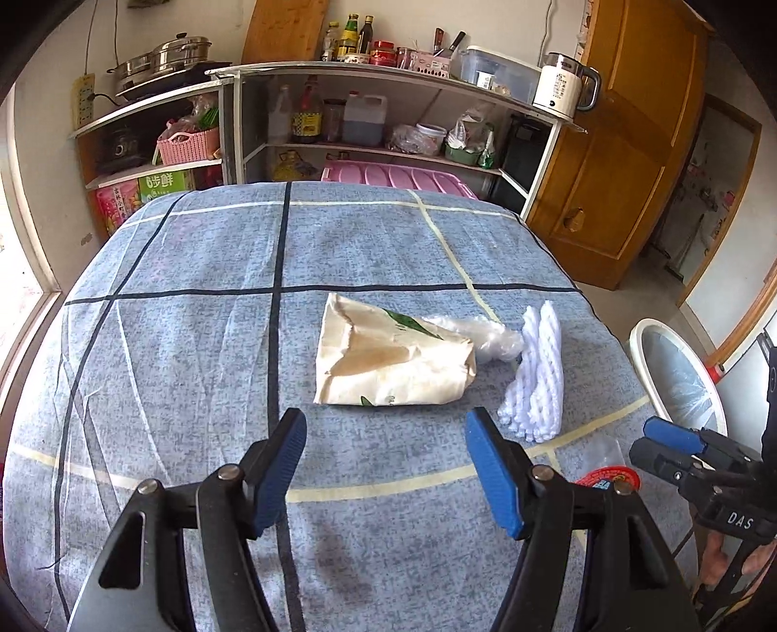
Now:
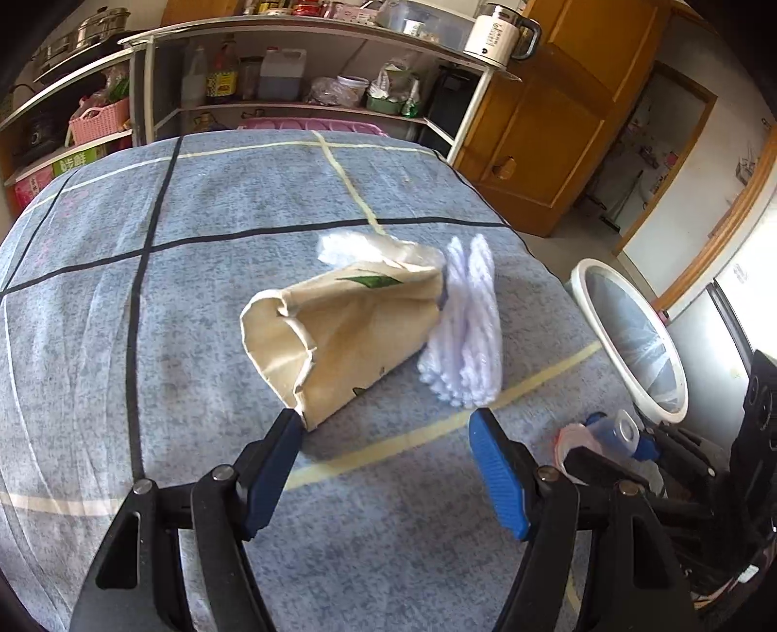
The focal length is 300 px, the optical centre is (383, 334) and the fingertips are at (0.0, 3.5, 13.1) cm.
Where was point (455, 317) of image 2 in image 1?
[526, 371]
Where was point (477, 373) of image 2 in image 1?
[540, 413]
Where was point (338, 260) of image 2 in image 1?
[447, 321]
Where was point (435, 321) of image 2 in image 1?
[514, 376]
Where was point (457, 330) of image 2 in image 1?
[527, 381]
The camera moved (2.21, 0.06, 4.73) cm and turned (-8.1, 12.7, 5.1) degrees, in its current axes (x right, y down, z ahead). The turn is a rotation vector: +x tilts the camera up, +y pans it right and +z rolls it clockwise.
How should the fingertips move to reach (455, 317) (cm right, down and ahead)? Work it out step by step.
In image 1: (526, 371)
Lens distortion: small
Corrected for the turn = (526, 371) rotated by (8.1, -12.7, -5.1) degrees = (451, 318)
Parallax in x = 451 - 455 = -4 px, too small to triangulate
Depth by eye ≈ 15.3 cm
Right of the camera = (x - centre x) * depth / focal length = (455 - 383) * 15.3 / 300 = 3.7 cm
Down from the camera = (y - centre y) * depth / focal length = (317 - 334) * 15.3 / 300 = -0.9 cm
Offset = (right, down, depth) - fingertips = (3.7, -0.9, 15.3) - (0.0, 3.5, 13.1) = (3.7, -4.4, 2.2) cm
Would closing now pinch that exact spot? no
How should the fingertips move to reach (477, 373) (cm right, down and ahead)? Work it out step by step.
In image 1: (540, 413)
Lens distortion: too large to triangulate
Depth by eye ≈ 13.8 cm
Right of the camera ≈ 4.5 cm
Down from the camera ≈ 1.8 cm
Offset = (right, down, depth) - fingertips = (4.5, 1.8, 13.8) - (0.0, 3.5, 13.1) = (4.5, -1.7, 0.7) cm
Would closing now pinch that exact spot? maybe
